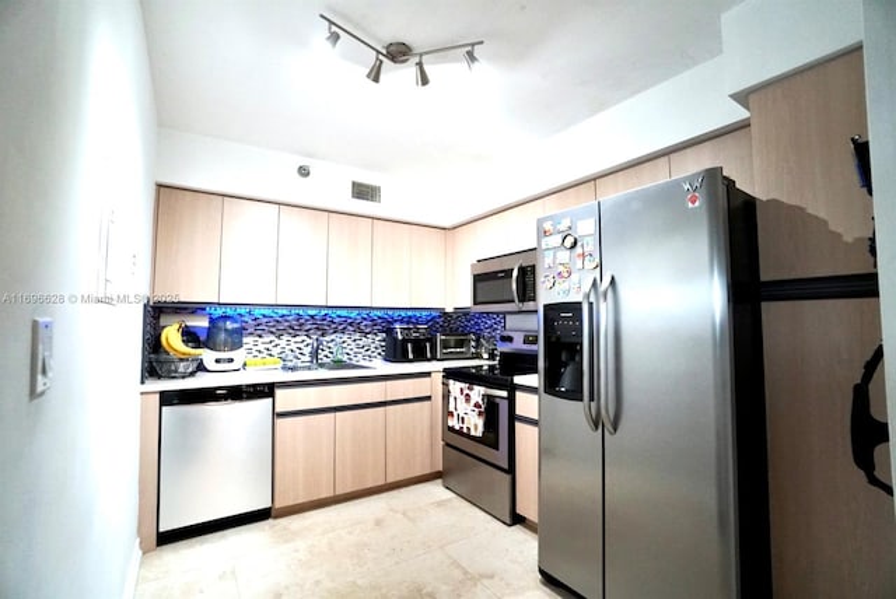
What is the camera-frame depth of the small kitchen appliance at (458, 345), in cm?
377.0
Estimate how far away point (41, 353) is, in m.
0.692
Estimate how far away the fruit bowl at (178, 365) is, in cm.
250.4
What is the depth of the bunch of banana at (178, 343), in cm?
256.8
